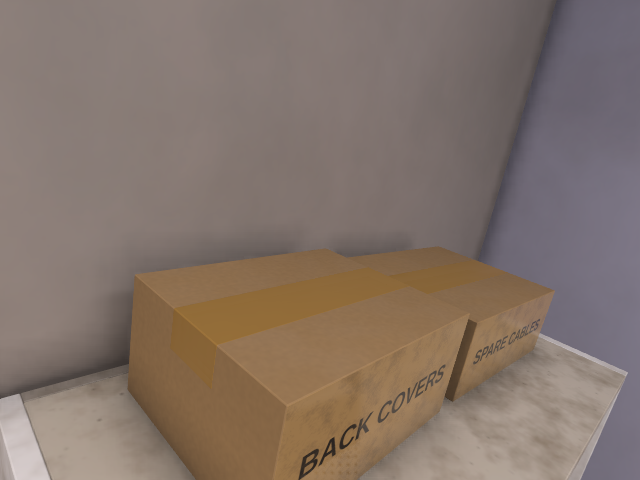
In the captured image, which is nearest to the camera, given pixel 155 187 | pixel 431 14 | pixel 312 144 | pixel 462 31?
pixel 155 187

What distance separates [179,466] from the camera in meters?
0.266

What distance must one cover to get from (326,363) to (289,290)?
0.098 m

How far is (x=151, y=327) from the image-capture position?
11.24 inches

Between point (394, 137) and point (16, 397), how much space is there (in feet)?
1.540

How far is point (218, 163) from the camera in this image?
36.7cm

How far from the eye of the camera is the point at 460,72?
0.594m

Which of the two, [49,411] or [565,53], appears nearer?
[49,411]

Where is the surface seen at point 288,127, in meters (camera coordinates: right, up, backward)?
(-0.032, 0.113, -0.409)

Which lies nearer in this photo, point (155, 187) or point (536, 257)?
point (155, 187)

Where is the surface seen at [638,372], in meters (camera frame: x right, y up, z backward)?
(0.539, -0.224, -0.689)

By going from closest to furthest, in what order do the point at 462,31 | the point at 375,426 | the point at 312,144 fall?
the point at 375,426, the point at 312,144, the point at 462,31

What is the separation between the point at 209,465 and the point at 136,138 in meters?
0.235

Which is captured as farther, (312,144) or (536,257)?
(536,257)

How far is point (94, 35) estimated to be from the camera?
272 mm

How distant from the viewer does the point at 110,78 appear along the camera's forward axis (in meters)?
0.287

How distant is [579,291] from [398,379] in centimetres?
62.6

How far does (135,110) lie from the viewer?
0.305 m

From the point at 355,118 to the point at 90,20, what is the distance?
0.280 m

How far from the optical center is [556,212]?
760 mm

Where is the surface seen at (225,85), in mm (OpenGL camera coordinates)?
(-81, 132, -348)

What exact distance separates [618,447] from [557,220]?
412mm

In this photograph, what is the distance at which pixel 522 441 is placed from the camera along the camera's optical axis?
1.156 feet
